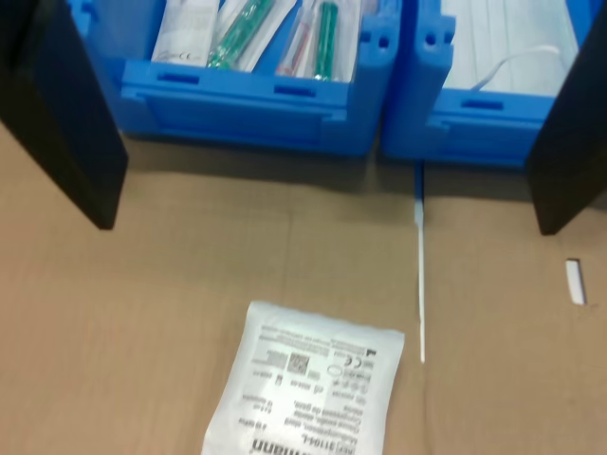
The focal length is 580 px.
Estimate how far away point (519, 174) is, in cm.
35.0
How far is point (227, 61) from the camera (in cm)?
35.5
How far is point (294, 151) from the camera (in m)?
0.353
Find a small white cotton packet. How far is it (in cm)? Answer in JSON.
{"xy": [308, 392], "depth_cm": 25.1}
